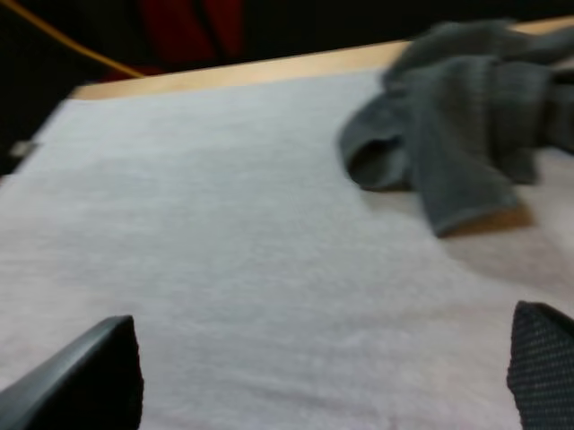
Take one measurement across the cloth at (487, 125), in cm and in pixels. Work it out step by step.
Physical size ≈ 17.3 cm
Edges: (404, 52), (536, 168)
Size in pixels = √((536 - 404)² + (168 - 52)²) = 176 px
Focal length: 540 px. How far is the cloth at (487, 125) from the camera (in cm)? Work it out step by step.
Depth = focal length · physical size / size in pixels = 540 · 17.3 / 176 = 53.1 cm
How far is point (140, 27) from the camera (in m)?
1.425
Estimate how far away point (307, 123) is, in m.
0.690
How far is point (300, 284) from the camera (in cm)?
51.2
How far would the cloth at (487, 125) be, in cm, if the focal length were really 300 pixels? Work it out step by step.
Depth = focal length · physical size / size in pixels = 300 · 17.3 / 176 = 29.5 cm
